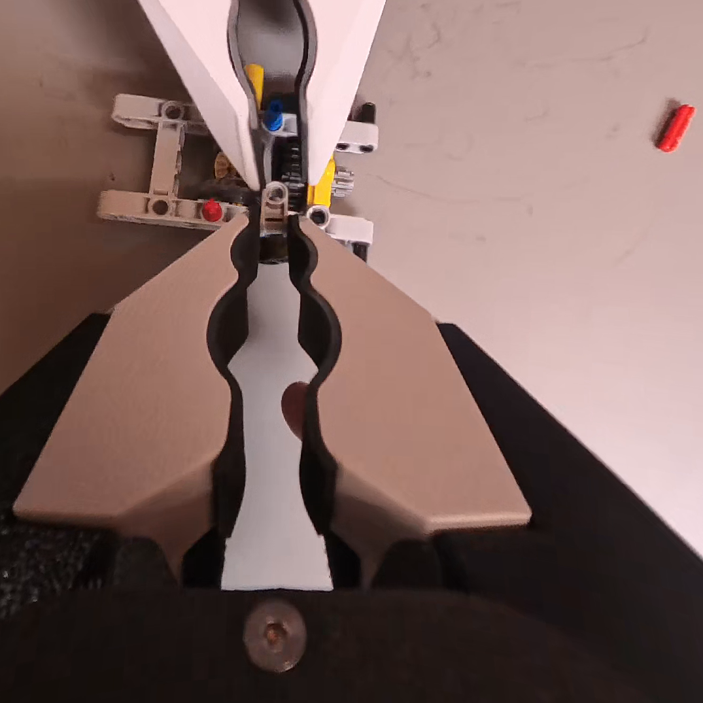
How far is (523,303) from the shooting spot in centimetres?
18.2

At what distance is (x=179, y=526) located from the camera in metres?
0.071

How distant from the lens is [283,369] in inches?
7.07

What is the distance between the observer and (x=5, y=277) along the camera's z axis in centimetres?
17.1

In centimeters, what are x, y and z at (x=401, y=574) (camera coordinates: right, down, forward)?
(0.4, 2.3, 6.4)

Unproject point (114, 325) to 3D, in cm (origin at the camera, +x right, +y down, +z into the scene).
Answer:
(-4.3, -0.5, 8.8)

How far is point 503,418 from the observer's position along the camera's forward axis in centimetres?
8.3

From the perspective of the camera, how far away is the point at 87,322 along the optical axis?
0.088 meters

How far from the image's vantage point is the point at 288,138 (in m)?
0.151

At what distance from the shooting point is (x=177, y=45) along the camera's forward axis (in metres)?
0.109

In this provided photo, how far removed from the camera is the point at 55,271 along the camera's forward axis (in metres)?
0.172
